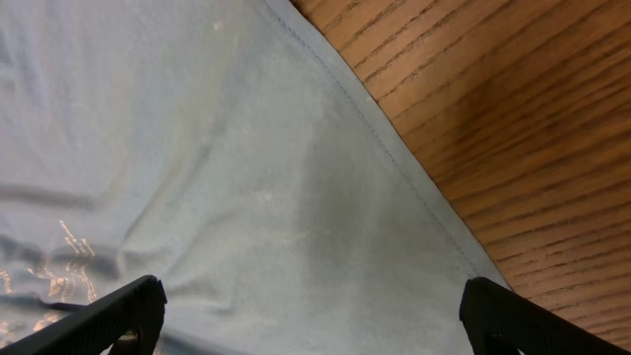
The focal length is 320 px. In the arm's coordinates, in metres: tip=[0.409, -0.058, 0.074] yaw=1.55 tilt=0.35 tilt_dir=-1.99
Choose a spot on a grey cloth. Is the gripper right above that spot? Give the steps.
Grey cloth: pixel (211, 169)
Where the gripper would land: (362, 200)
Gap right in the picture ≈ -0.094 m
Gap up in the picture ≈ 0.008 m
Picture right, in the arm's axes = (cos(yaw), sin(yaw)) = (cos(1.55), sin(1.55)) = (0.021, 1.000)
Picture up, in the arm's axes = (-sin(yaw), cos(yaw)) = (-1.000, 0.021)
Move = gap right × picture right + gap up × picture up = -0.094 × (0.021, 1.000) + 0.008 × (-1.000, 0.021) = (-0.010, -0.094) m
New position = tip + move = (0.409, -0.058) + (-0.010, -0.094) = (0.399, -0.152) m
Length of the move = √((-0.010)² + (-0.094)²) = 0.095 m
Lined up (within 0.02 m)? 0.095 ≥ 0.02, so no
